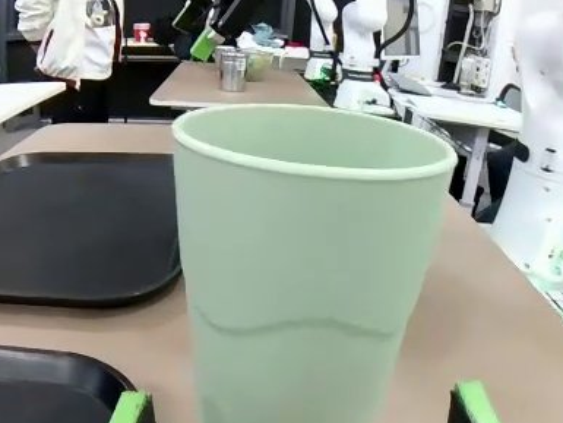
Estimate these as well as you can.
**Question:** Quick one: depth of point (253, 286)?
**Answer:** 13.9 centimeters.

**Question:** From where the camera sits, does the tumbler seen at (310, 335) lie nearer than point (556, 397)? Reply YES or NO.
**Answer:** YES.

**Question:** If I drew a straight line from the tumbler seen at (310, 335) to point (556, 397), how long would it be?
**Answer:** 23.2 centimeters.

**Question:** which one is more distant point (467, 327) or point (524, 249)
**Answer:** Point (524, 249).

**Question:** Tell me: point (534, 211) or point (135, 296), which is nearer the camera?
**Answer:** Point (135, 296).

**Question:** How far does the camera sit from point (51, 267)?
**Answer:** 38.4 centimeters.

